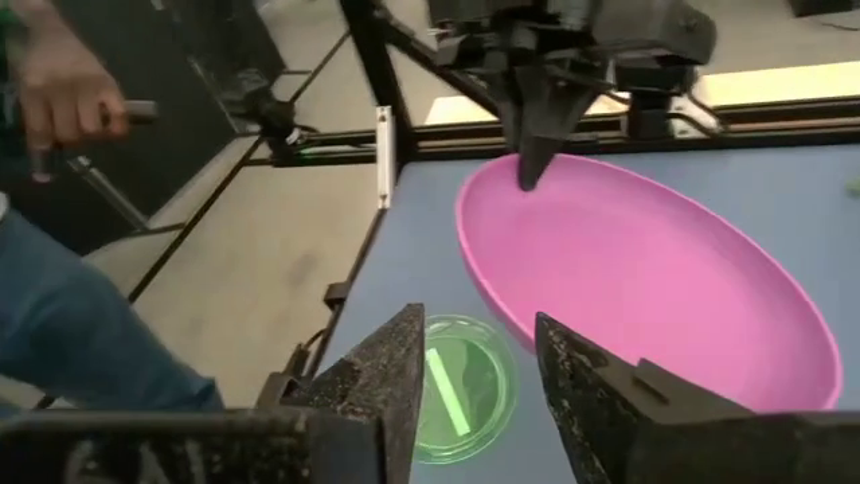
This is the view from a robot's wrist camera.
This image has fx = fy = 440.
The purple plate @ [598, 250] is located 0.189 m from the end effector's fingertips.
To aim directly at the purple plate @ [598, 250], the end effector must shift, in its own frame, down.
